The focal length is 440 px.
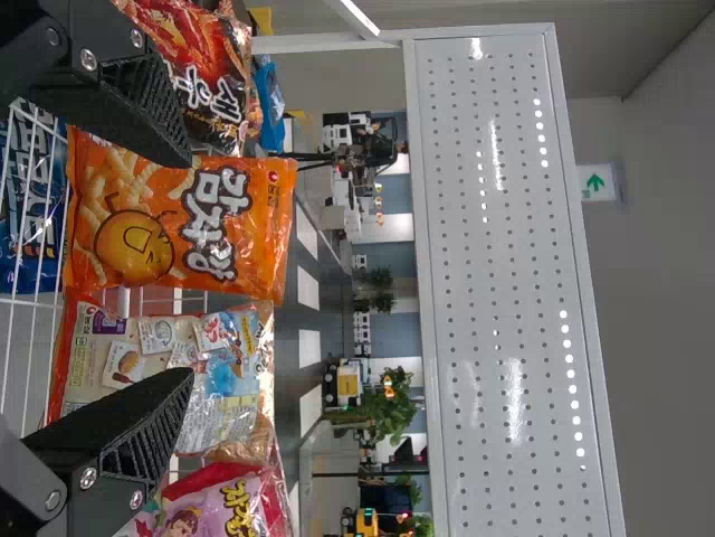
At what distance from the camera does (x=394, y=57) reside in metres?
2.142

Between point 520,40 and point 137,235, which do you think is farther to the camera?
point 520,40

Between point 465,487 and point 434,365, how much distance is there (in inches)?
4.93

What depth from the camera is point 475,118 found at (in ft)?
1.718

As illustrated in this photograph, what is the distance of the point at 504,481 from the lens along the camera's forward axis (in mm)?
445

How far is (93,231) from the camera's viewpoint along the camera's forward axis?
0.416 metres

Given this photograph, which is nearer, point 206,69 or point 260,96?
point 206,69

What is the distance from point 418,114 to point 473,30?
0.134 metres

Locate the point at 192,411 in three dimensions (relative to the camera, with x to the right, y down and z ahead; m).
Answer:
(-0.160, 0.137, 0.412)

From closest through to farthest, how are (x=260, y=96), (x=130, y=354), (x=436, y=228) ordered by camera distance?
(x=130, y=354) < (x=436, y=228) < (x=260, y=96)

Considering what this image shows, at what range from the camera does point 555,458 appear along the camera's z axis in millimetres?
447

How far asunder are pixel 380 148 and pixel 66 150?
6.783 feet

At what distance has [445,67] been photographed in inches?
21.20

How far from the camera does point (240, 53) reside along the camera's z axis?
0.533 metres

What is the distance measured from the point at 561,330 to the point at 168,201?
429 mm

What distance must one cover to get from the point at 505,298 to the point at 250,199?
29.6cm

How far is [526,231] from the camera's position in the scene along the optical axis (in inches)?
19.45

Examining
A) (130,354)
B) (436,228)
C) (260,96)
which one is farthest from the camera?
(260,96)

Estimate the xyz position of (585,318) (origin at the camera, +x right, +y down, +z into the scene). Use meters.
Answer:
(0.241, 0.057, 0.472)

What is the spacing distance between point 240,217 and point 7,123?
24.5cm

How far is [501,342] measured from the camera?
0.472m

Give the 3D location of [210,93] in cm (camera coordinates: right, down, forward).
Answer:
(-17.1, -19.4, 49.2)

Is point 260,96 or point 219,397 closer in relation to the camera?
point 219,397
